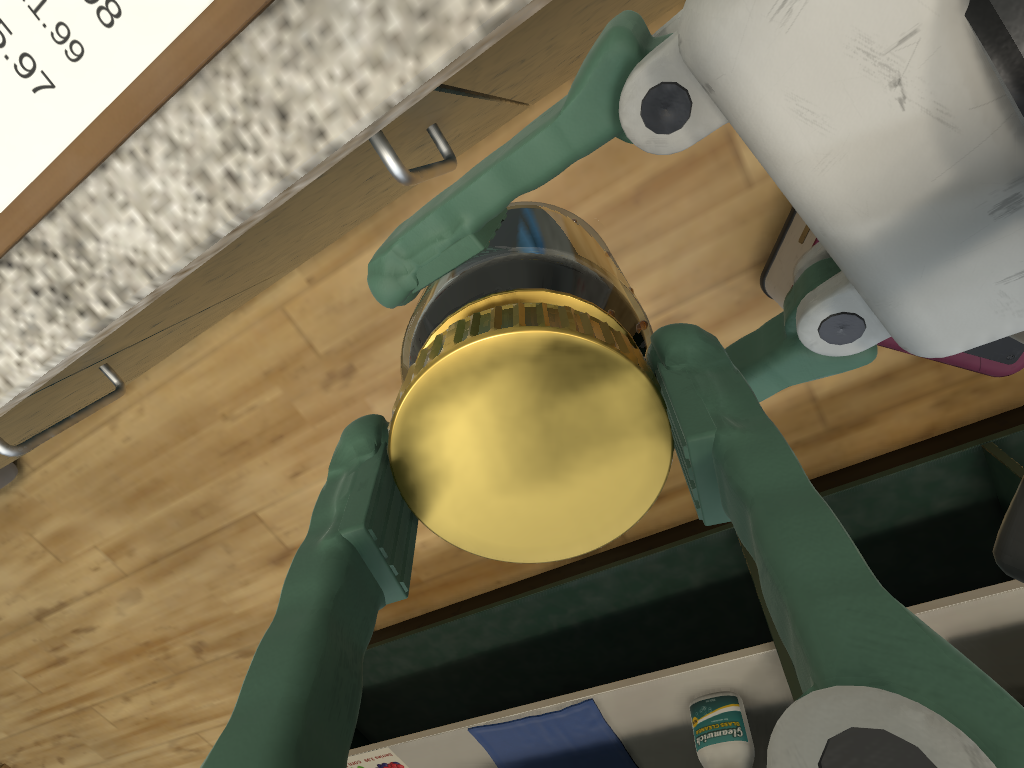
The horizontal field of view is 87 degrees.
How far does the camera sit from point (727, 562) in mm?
1340

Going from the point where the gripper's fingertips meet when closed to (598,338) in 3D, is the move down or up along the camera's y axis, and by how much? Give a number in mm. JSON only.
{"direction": "up", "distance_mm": 20}

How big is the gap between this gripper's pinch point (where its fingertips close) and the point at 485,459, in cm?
1.9

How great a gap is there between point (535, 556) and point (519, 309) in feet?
0.205

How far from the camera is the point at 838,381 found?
4.008 feet

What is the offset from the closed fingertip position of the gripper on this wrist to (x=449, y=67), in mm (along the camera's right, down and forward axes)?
(-35, -166, 130)

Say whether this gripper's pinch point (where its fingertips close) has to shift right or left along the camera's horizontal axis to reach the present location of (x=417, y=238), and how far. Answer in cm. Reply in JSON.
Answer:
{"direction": "left", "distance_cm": 2.9}

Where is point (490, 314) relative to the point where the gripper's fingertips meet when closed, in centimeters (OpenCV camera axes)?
(-0.9, -2.5, -1.7)

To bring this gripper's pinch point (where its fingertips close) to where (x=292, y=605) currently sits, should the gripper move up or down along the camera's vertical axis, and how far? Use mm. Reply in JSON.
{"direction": "down", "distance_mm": 28}

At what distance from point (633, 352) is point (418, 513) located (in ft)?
0.205

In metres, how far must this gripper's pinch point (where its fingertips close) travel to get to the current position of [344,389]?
1.352

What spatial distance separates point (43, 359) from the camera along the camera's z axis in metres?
0.367

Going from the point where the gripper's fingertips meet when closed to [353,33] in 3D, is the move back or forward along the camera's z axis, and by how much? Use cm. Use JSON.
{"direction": "forward", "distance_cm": 12.0}

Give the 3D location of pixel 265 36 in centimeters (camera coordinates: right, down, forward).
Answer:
(-12.0, -16.9, 26.1)

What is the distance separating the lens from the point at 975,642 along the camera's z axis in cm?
94.2

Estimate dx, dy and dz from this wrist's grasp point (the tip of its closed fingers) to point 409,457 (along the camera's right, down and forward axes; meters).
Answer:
(-0.027, 0.006, -0.015)

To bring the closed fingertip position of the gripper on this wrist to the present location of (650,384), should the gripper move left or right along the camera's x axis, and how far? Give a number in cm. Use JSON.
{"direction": "right", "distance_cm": 2.5}

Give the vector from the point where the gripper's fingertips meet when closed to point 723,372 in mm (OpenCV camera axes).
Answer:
(39, -13, -26)

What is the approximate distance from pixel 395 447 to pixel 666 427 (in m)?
0.060

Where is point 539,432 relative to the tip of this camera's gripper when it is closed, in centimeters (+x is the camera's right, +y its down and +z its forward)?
(0.2, 0.0, -1.8)
